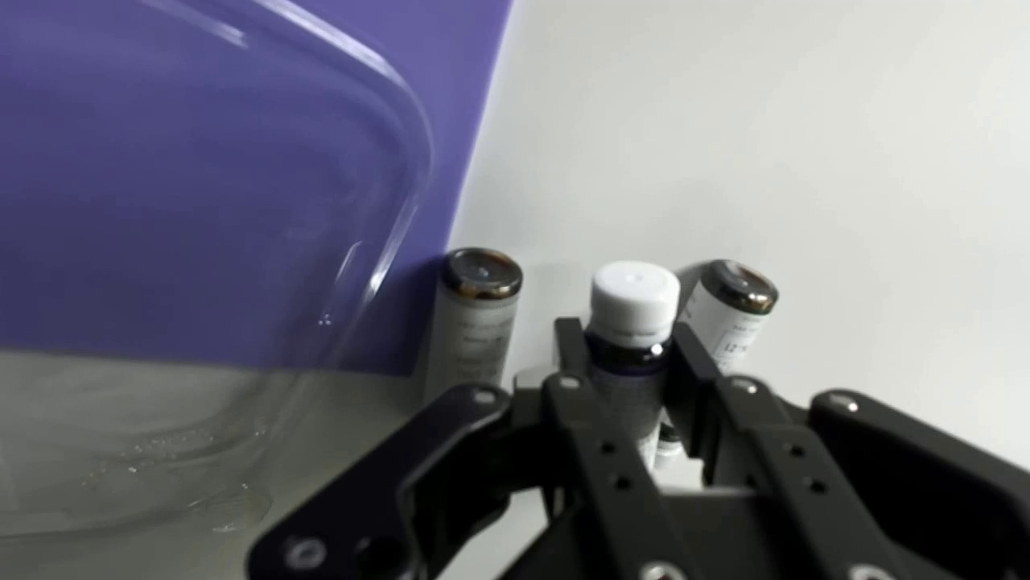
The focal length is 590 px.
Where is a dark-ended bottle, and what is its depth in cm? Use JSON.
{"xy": [476, 323], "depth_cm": 16.7}
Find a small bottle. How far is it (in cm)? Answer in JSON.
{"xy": [635, 301], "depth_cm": 14.8}
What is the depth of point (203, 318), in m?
0.171
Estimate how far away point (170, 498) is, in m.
0.209
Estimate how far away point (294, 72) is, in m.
0.140
